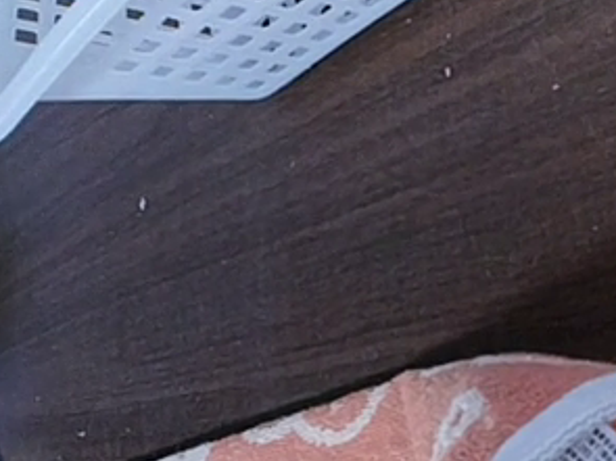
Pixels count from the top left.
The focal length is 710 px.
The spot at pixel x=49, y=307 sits 14 inches from the camera.
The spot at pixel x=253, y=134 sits 11 inches from the camera.
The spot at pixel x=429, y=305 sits 8 inches from the camera.
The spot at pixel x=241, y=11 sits 8 inches from the camera.
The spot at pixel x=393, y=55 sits 9 inches from the camera.
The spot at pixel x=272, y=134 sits 10 inches from the camera.
